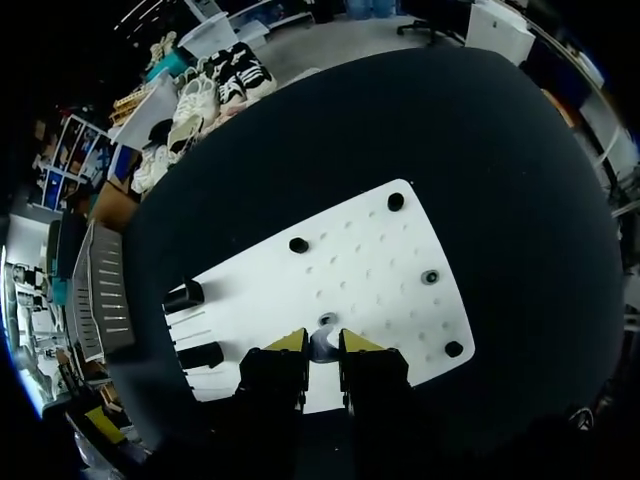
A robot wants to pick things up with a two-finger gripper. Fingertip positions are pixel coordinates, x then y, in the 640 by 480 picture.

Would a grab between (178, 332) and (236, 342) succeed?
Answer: No

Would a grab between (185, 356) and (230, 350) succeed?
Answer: Yes

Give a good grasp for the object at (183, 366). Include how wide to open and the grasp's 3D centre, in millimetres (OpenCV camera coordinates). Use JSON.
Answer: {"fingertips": [[198, 334], [213, 373]], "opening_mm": 43, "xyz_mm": [-119, 103, 169]}

